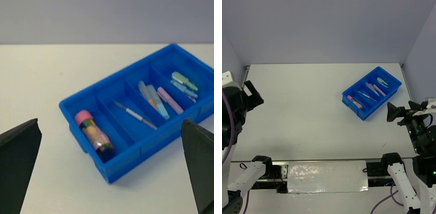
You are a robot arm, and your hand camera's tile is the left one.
- Are my finger tips less than 190 millimeters off from the thin pen at [133, 114]? Reply YES or NO.
- NO
